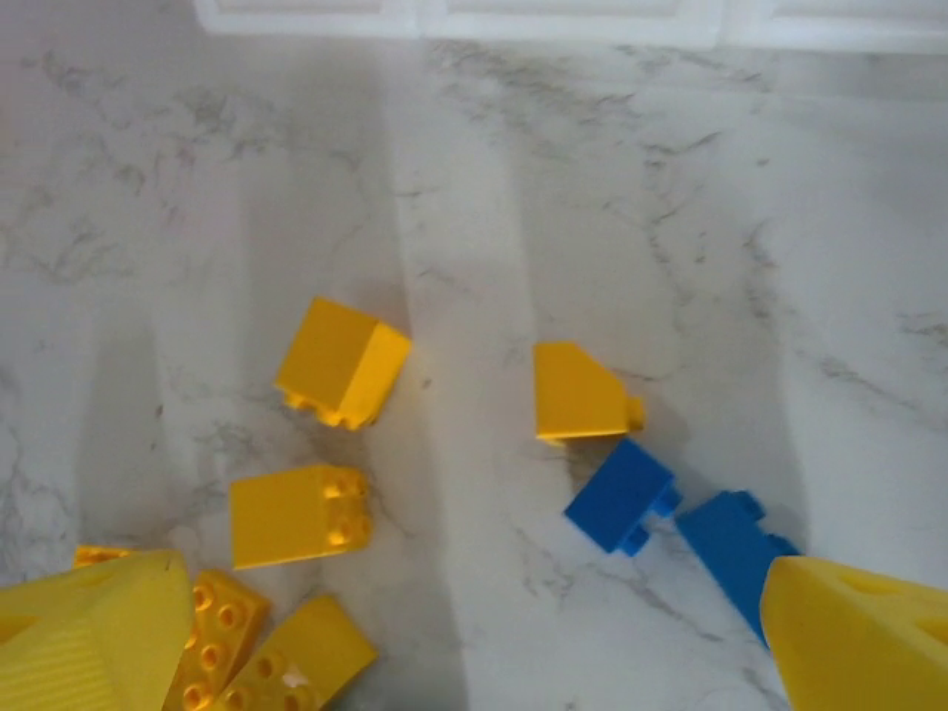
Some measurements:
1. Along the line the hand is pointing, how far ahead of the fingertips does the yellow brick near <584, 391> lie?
~9.7 cm.
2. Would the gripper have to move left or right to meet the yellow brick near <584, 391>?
Right.
